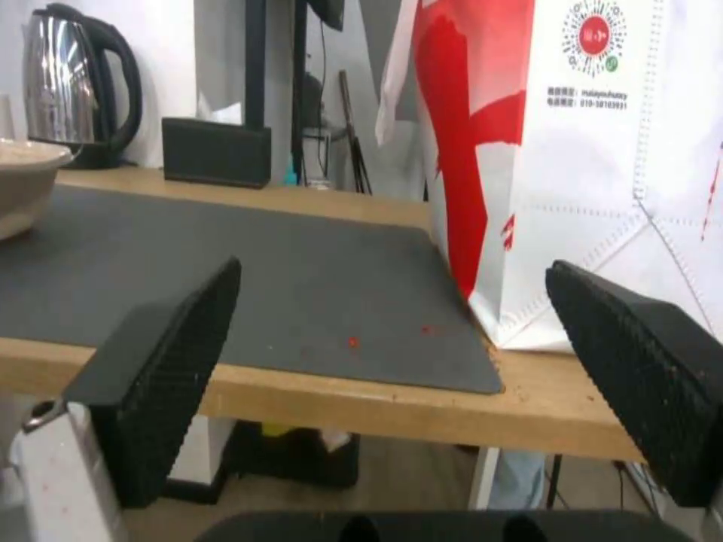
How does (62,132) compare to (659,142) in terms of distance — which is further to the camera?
(62,132)

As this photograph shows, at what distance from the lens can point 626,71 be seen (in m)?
0.260

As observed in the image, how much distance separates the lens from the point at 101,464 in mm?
62

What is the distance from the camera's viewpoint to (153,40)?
0.801 metres

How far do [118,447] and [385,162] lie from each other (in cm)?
282.7

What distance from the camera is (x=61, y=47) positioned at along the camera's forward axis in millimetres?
683

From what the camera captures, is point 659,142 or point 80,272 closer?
point 659,142

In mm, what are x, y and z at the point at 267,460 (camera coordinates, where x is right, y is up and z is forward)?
(-322, -488, 1218)

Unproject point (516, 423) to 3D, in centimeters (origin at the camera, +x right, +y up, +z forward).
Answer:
(9.8, -7.4, 22.8)

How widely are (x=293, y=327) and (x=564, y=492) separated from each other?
4.688 feet

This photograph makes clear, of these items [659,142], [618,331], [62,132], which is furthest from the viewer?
[62,132]

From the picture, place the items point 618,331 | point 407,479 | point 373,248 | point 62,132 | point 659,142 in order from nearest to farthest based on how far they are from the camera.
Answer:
point 618,331 → point 659,142 → point 373,248 → point 62,132 → point 407,479

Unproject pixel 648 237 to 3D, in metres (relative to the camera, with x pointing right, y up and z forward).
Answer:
(0.218, 0.018, 0.272)

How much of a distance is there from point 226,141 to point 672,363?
78.8 centimetres

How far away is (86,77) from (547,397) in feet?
2.955

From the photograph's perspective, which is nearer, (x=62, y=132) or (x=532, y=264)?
(x=532, y=264)

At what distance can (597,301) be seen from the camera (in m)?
0.092

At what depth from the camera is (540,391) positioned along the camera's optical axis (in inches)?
9.82

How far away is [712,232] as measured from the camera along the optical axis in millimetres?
267

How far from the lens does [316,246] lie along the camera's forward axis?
490 millimetres

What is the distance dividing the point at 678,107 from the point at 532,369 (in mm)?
178

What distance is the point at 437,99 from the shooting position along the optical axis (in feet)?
1.117

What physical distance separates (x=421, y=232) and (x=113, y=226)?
44.2cm
